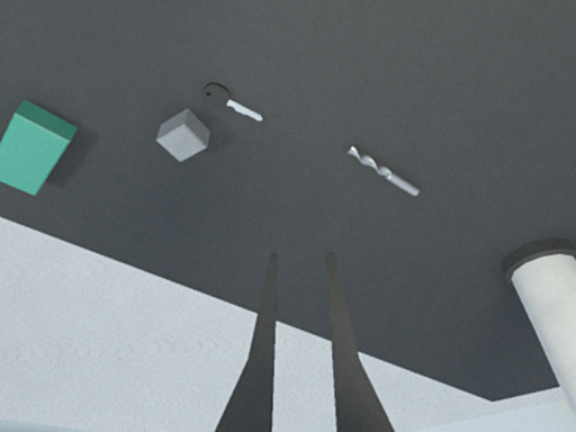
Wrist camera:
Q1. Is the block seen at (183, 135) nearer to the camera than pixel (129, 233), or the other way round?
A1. the block seen at (183, 135)

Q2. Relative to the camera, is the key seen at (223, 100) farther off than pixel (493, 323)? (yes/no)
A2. No.

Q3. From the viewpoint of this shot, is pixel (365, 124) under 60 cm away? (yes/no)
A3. Yes.

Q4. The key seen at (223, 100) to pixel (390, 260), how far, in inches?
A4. That's roughly 12.1 in.

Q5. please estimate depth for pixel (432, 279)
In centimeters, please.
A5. It's roughly 53.7 cm from the lens.

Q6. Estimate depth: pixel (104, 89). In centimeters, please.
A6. Depth: 29.7 cm.

